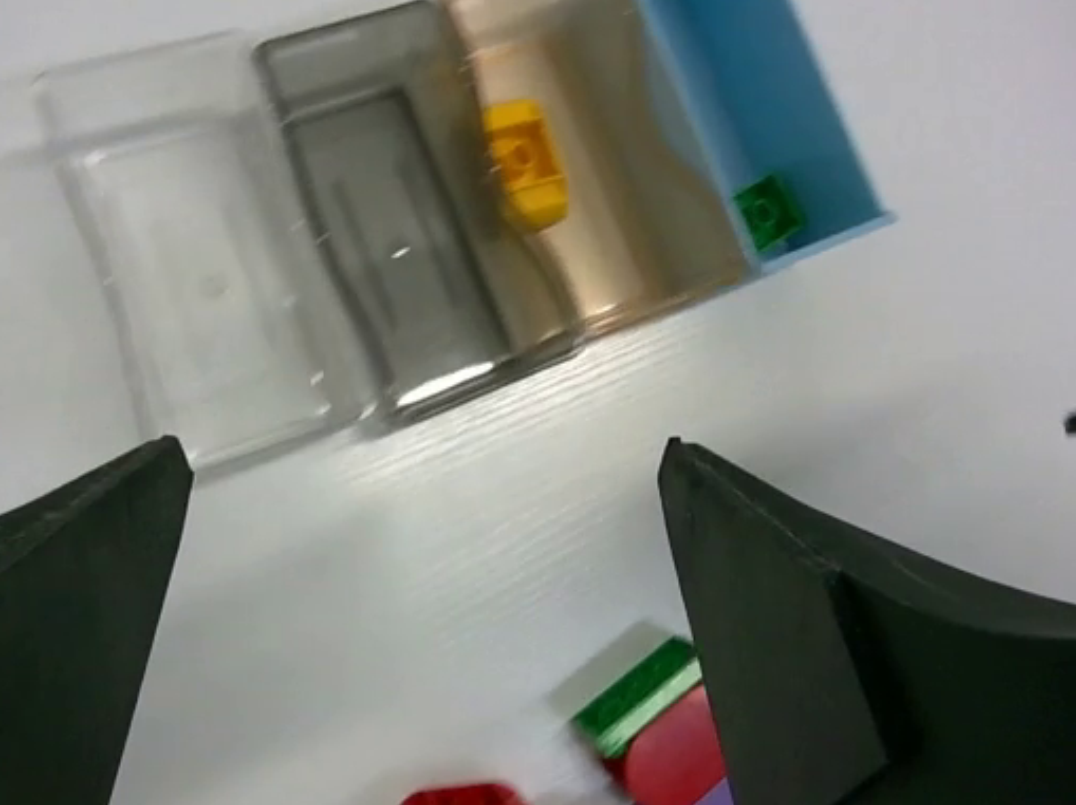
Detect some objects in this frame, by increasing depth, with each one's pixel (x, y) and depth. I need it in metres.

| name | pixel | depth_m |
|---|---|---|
| green toy block | [618, 715] | 0.351 |
| clear plastic bin | [172, 165] | 0.371 |
| yellow toy block | [533, 178] | 0.385 |
| green toy block | [770, 210] | 0.402 |

